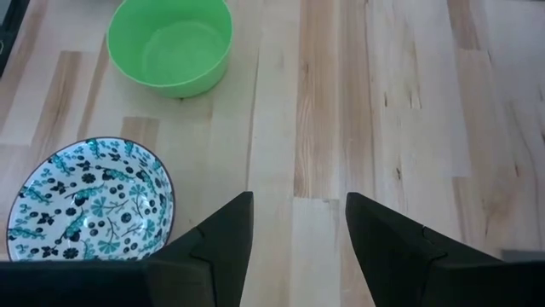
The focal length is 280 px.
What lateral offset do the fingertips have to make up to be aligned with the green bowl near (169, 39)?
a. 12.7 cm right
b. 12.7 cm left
b.
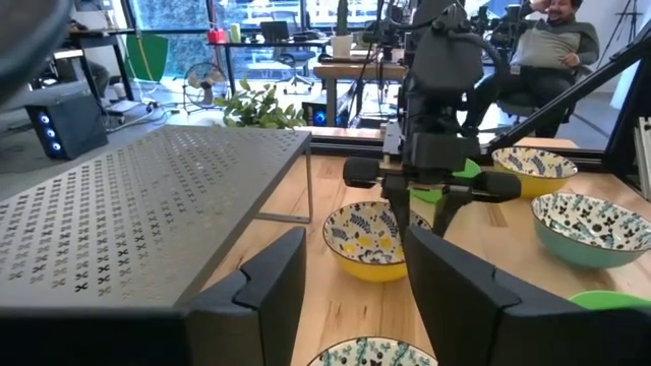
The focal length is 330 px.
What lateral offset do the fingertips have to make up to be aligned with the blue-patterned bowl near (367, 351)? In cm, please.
1.9 cm right
